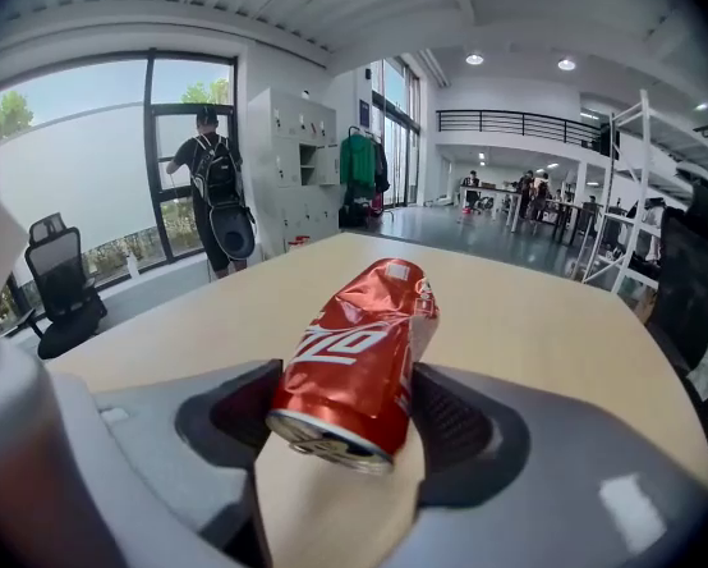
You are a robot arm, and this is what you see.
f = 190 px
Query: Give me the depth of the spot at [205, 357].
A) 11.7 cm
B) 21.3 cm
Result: B
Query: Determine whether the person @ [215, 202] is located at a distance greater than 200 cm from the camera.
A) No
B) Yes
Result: A
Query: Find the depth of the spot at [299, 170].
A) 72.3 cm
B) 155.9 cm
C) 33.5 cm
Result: B
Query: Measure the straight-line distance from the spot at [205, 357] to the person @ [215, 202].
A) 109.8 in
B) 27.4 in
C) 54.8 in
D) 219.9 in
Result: C
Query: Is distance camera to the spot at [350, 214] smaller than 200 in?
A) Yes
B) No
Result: A
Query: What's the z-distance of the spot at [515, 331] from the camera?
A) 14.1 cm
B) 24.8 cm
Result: B
